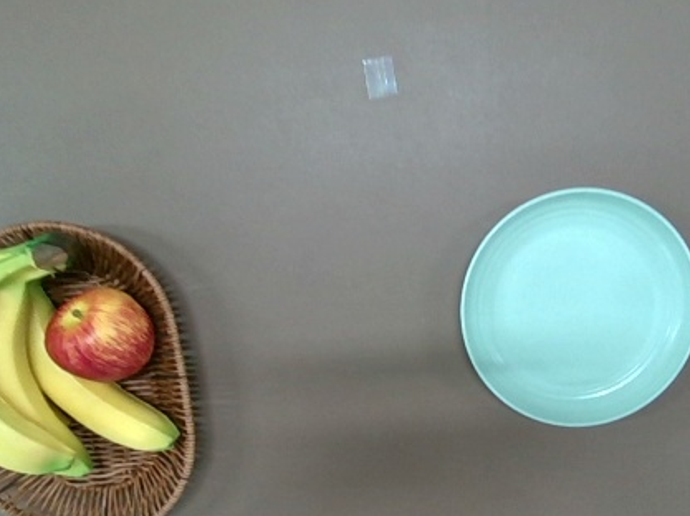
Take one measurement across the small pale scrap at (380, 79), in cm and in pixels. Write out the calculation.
Physical size: about 3.4 cm
Endpoints: (376, 56), (384, 98)
Apparent size = sqrt((384 - 376)^2 + (98 - 56)^2) = 43 px
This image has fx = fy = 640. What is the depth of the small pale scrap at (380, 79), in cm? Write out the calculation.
Distance from the camera = focal length * physical size / apparent size = 640 * 3.4 / 43 = 50.6 cm
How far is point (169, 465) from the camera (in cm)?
56.0
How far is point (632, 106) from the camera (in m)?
0.52
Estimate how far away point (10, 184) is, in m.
0.54
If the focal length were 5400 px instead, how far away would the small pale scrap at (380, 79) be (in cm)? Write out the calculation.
Distance from the camera = focal length * physical size / apparent size = 5400 * 3.4 / 43 = 427.0 cm
